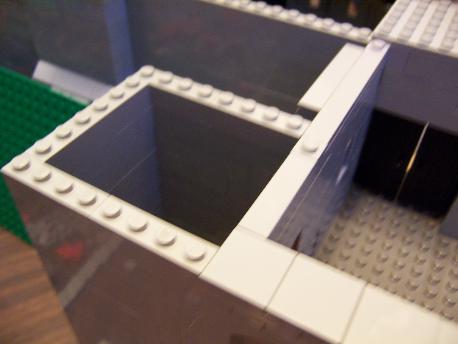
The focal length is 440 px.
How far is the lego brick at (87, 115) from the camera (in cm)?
14.0
